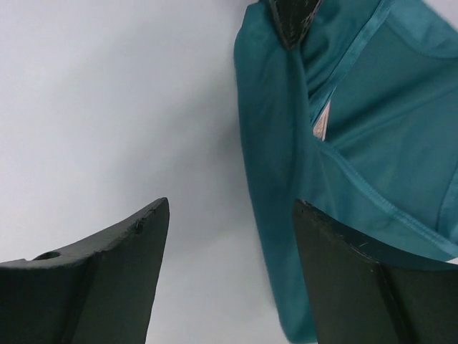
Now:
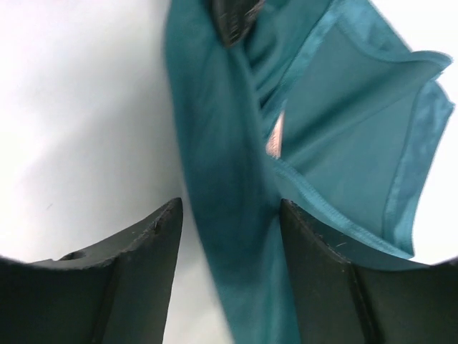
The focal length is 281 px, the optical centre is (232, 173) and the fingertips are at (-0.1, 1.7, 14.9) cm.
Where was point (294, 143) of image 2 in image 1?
[339, 129]
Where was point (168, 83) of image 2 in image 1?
[235, 79]
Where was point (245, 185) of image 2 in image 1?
[291, 160]
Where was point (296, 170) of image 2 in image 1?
[341, 153]
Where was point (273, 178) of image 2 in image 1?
[317, 157]
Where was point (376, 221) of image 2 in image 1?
[429, 212]
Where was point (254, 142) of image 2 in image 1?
[301, 125]
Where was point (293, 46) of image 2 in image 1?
[341, 48]
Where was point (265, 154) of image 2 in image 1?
[311, 136]
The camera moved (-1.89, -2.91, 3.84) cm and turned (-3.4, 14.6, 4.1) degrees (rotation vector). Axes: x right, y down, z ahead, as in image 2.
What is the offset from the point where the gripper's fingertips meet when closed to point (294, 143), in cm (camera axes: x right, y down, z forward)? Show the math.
Same point in image 1: (339, 129)
Lens distortion: small
With the camera's turn undone = (339, 129) rotated by (3.4, -14.6, -4.1) degrees = (260, 110)
Parallax in x = 260 - 294 = -34 px
Pixels from centre = 260 - 232 = 28 px
Depth = (focal length * move right - pixels from centre * move ahead) / parallax = (281 * (-1.89) - 28 * 3.84) / (-34) = (-531.09 - 107.52) / (-34) = -638.61 / (-34) = 18.8 cm
Right of the camera = (x - centre x) * depth / focal length = (294 - 232) * 18.8 / 281 = 4.1 cm
Down from the camera = (y - centre y) * depth / focal length = (143 - 173) * 18.8 / 281 = -2.0 cm
From the fingertips = (right, down, depth) - fingertips = (4.1, -2.0, 18.8) - (-0.1, 1.7, 14.9) = (4.2, -3.7, 3.9) cm
Is that point where the fingertips would close? no
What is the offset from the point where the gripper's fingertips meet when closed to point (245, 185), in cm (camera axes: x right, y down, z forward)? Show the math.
Same point in image 1: (291, 160)
Lens distortion: small
With the camera's turn undone = (291, 160) rotated by (3.4, -14.6, -4.1) degrees = (217, 142)
Parallax in y = 142 - 185 = -43 px
Pixels from centre = 142 - 173 = -31 px
Depth = (focal length * move down - pixels from centre * move ahead) / parallax = (281 * (-2.91) - (-31) * 3.84) / (-43) = (-817.71 - (-119.04)) / (-43) = -698.67 / (-43) = 16.2 cm
Right of the camera = (x - centre x) * depth / focal length = (245 - 232) * 16.2 / 281 = 0.7 cm
Down from the camera = (y - centre y) * depth / focal length = (185 - 173) * 16.2 / 281 = 0.7 cm
From the fingertips = (right, down, depth) - fingertips = (0.7, 0.7, 16.2) - (-0.1, 1.7, 14.9) = (0.8, -1.0, 1.3) cm
Is that point where the fingertips would close? no
